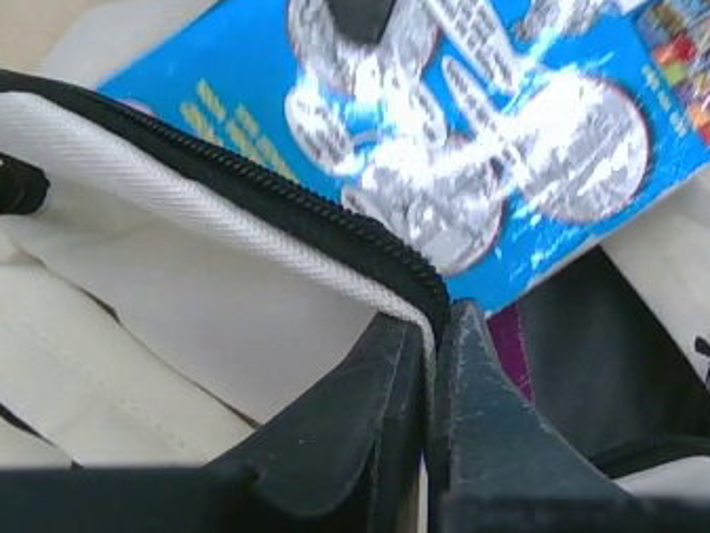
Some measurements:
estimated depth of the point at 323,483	74 millimetres
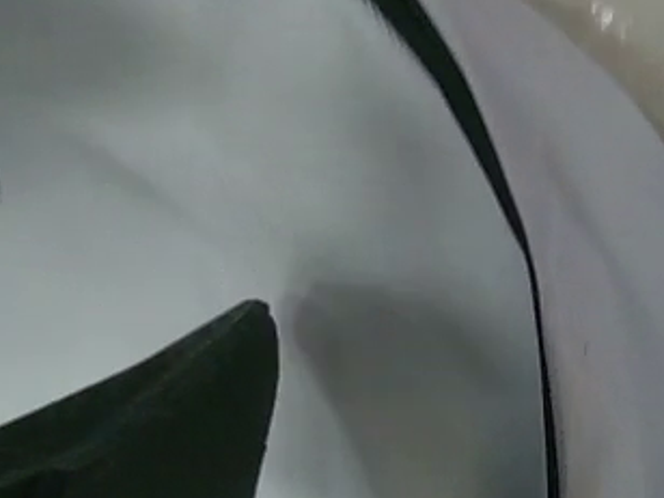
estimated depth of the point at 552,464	135 millimetres
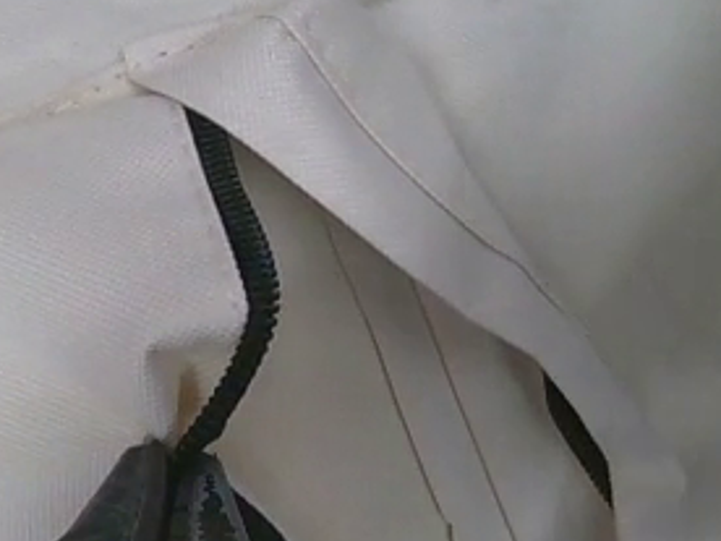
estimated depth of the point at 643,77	202 millimetres
